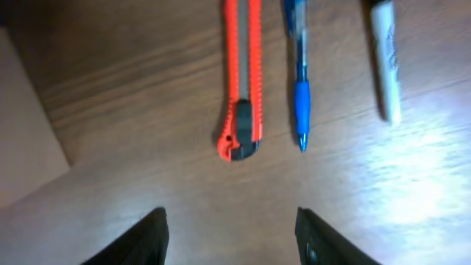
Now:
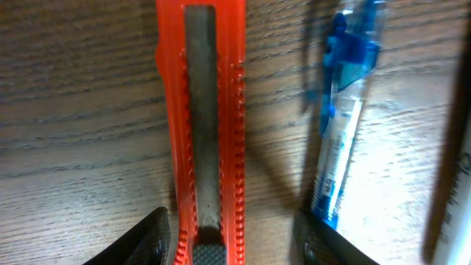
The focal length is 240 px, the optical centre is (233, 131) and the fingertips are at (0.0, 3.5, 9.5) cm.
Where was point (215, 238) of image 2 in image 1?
[247, 101]
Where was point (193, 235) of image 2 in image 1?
[236, 101]
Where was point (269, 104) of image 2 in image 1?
[270, 30]
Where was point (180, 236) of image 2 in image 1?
[229, 101]
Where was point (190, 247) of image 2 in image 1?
[234, 107]
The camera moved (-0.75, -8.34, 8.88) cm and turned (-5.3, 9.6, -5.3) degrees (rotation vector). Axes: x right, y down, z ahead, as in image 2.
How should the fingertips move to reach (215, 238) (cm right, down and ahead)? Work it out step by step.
Match in image 1: (247, 101)
Lens distortion: small
With the camera's turn undone = (247, 101) rotated by (5.3, -9.6, 5.3) degrees = (210, 78)
Shift in y = 78 − 238 = -160 px
Pixels from centre = 78 − 131 = -53 px
Depth = (focal length × move down − pixels from centre × move ahead) / shift = (240 × (-8.34) − (-53) × 8.88) / (-160) = (-2001.6 − (-470.64)) / (-160) = -1530.96 / (-160) = 9.6 cm
Right of the camera = (x − centre x) × depth / focal length = (215 − 233) × 9.6 / 240 = -0.7 cm
Down from the camera = (y − centre y) × depth / focal length = (238 − 131) × 9.6 / 240 = 4.3 cm
Offset = (right, down, depth) − fingertips = (-0.7, 4.3, 9.6) − (0.0, 3.5, 9.5) = (-0.7, 0.8, 0.1) cm
Is that point where the fingertips would close? yes
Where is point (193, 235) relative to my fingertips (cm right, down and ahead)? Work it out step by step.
Match in image 1: (236, 101)
Lens distortion: small
With the camera's turn undone = (236, 101) rotated by (5.3, -9.6, 5.3) degrees = (199, 76)
Shift in y = 76 − 235 = -159 px
Pixels from centre = 76 − 131 = -55 px
Depth = (focal length × move down − pixels from centre × move ahead) / shift = (240 × (-8.34) − (-55) × 8.88) / (-159) = (-2001.6 − (-488.4)) / (-159) = -1513.2 / (-159) = 9.5 cm
Right of the camera = (x − centre x) × depth / focal length = (193 − 233) × 9.5 / 240 = -1.6 cm
Down from the camera = (y − centre y) × depth / focal length = (235 − 131) × 9.5 / 240 = 4.1 cm
Offset = (right, down, depth) − fingertips = (-1.6, 4.1, 9.5) − (0.0, 3.5, 9.5) = (-1.6, 0.6, 0.0) cm
Is that point where the fingertips would close? yes
